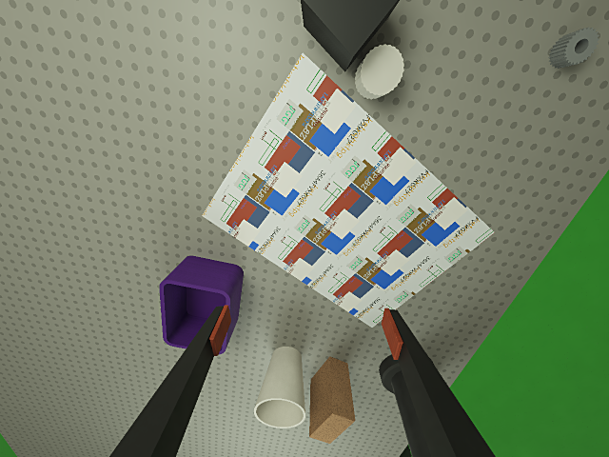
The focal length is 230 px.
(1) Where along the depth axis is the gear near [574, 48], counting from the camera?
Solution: 7.5 in.
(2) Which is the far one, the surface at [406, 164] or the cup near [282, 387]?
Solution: The cup near [282, 387].
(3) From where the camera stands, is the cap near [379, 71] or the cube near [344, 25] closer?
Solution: The cube.
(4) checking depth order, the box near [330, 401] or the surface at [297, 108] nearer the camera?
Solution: The surface at [297, 108].
